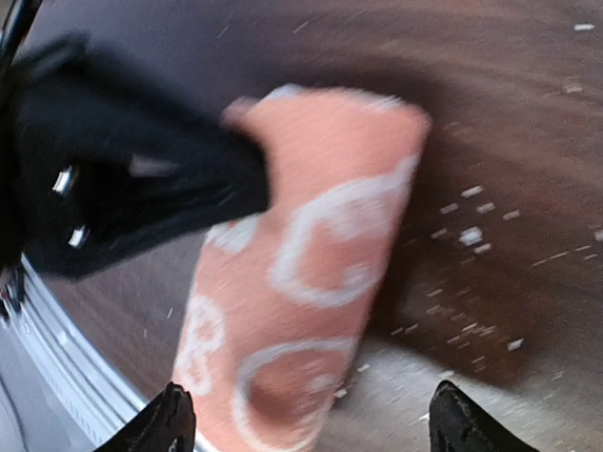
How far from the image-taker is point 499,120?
0.350 ft

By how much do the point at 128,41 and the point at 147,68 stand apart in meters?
0.038

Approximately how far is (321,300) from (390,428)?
78 mm

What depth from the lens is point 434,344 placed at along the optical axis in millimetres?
124

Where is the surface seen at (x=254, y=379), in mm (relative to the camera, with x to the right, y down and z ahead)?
(-15, 50, 109)

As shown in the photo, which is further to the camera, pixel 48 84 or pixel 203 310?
pixel 203 310

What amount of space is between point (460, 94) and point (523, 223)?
0.050 metres

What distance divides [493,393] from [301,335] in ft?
0.260

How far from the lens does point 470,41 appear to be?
10.8 centimetres

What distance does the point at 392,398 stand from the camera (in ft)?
0.435

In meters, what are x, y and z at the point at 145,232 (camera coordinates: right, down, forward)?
(-0.050, 0.002, 0.107)

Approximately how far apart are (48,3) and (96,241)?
0.398 metres

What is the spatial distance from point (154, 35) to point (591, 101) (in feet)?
0.752

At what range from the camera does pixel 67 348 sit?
0.276 metres

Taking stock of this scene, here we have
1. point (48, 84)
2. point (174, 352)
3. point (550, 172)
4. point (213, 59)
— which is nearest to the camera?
point (48, 84)

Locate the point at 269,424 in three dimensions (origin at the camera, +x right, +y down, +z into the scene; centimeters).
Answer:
(-1.1, 6.7, 10.7)

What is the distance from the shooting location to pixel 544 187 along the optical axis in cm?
10.1

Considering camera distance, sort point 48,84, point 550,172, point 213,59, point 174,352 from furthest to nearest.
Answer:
point 174,352
point 213,59
point 550,172
point 48,84

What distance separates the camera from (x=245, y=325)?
11.0 cm

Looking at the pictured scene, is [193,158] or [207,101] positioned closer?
[193,158]

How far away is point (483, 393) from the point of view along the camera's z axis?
11.4cm

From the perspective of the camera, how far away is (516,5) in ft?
0.319
